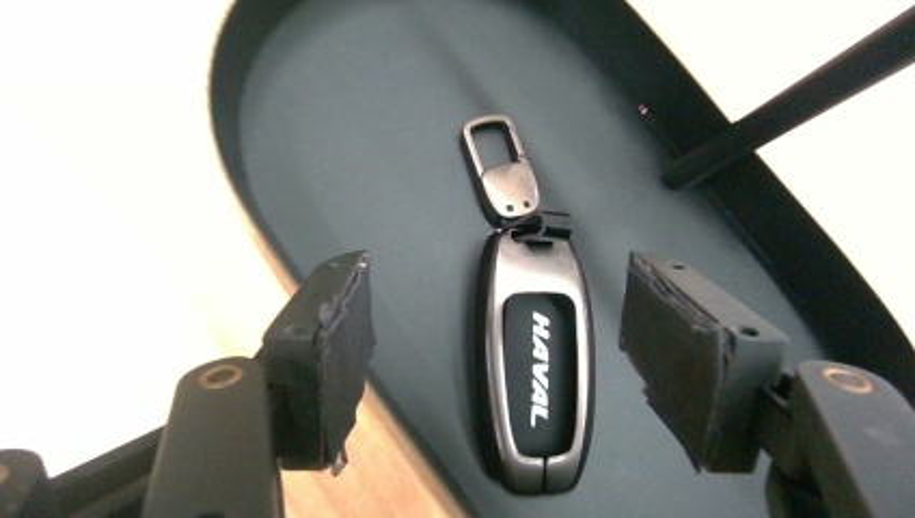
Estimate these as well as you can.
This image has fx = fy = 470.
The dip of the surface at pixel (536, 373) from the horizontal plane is 5°.
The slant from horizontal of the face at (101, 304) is 0°.
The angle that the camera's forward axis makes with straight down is 14°.
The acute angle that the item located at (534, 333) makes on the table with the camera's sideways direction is 90°.
